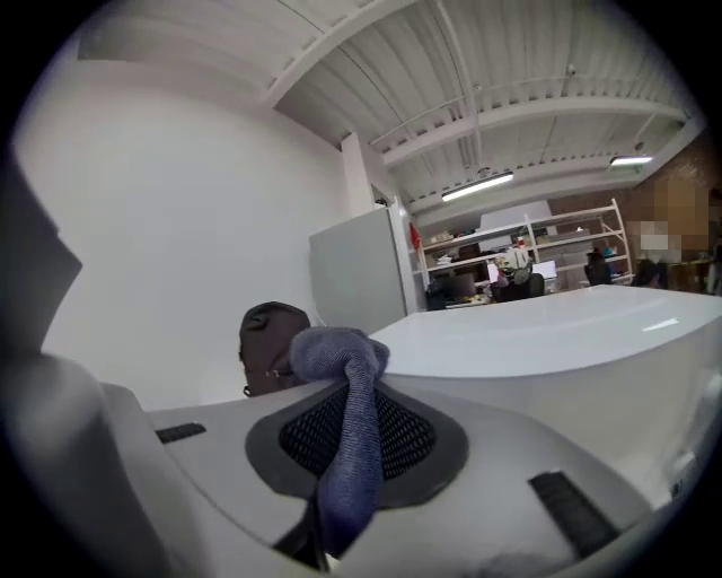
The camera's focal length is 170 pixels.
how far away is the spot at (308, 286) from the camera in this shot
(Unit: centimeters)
102.0 cm
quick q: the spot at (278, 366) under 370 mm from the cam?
no
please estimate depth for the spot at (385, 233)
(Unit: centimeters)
76.3 cm
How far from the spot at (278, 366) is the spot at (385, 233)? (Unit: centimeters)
69.1 cm
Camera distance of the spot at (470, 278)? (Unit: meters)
2.524 m
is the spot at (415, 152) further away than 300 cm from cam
no
